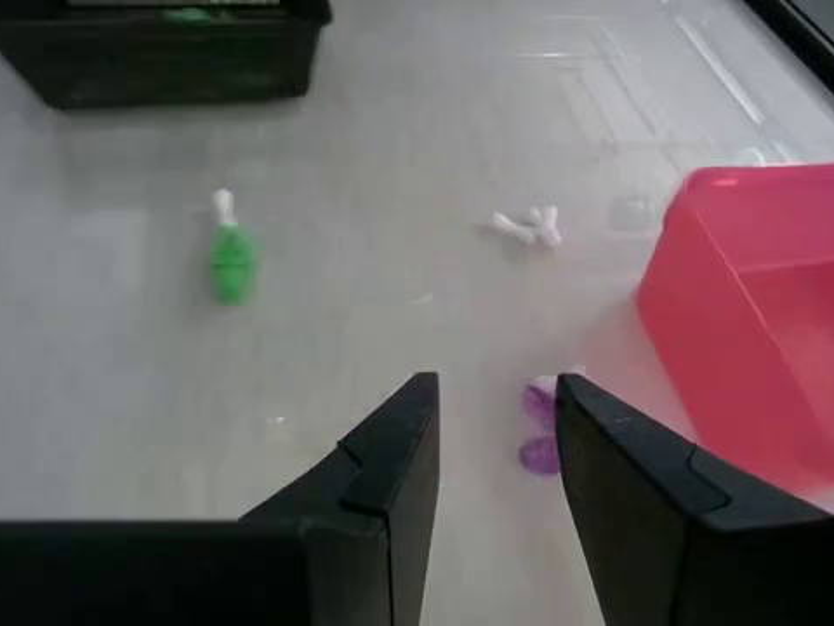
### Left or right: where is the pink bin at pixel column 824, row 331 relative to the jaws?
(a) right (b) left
a

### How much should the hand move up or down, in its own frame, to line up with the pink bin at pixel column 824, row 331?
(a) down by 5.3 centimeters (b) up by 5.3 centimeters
a

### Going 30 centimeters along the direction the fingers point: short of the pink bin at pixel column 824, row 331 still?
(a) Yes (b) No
b

